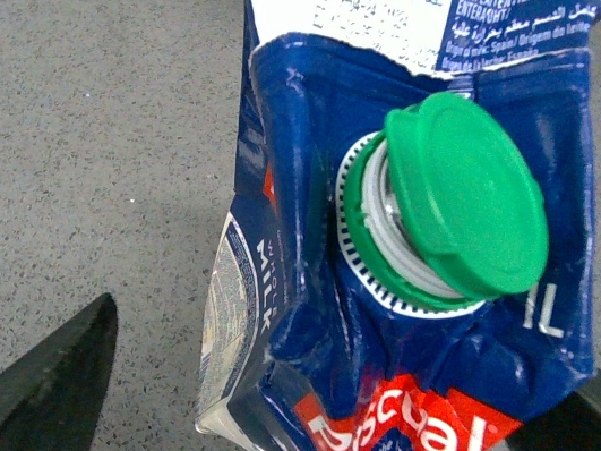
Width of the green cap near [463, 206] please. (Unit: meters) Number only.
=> 0.030
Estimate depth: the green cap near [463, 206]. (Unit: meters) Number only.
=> 0.059
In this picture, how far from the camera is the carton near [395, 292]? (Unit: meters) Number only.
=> 0.066
